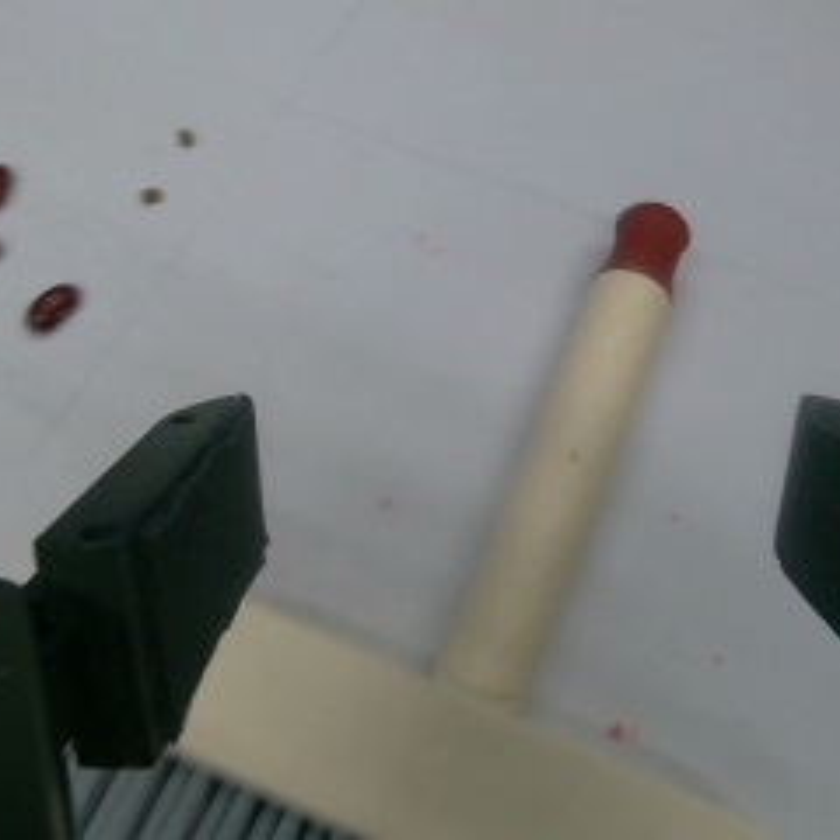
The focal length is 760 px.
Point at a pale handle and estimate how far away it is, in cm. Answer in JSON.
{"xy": [561, 463], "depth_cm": 18.7}
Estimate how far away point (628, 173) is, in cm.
24.6
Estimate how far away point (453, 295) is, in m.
0.219
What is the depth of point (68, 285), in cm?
20.5
